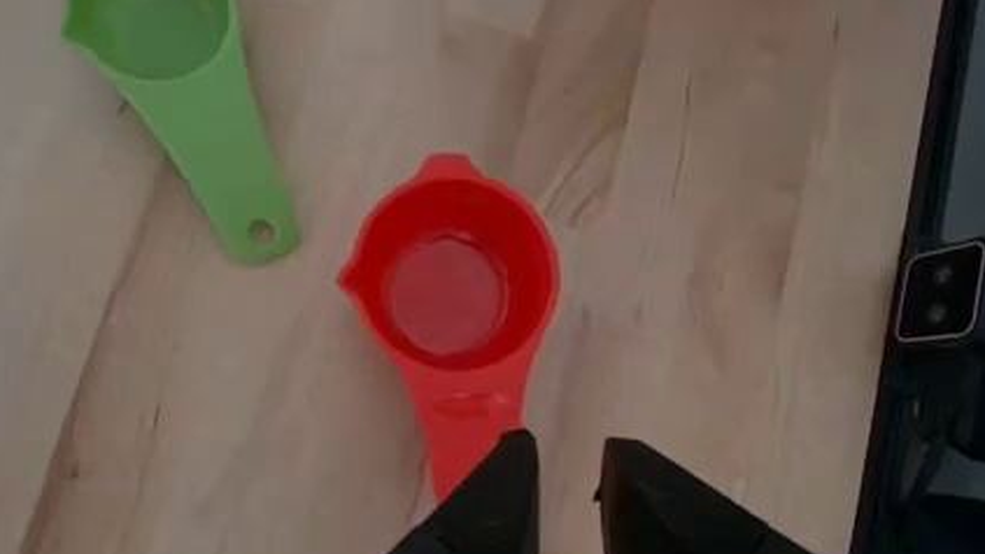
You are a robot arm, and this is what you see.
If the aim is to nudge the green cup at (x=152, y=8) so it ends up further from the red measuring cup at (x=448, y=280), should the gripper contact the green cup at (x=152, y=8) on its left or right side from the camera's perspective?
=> right
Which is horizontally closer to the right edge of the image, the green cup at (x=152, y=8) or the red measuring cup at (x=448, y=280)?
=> the red measuring cup
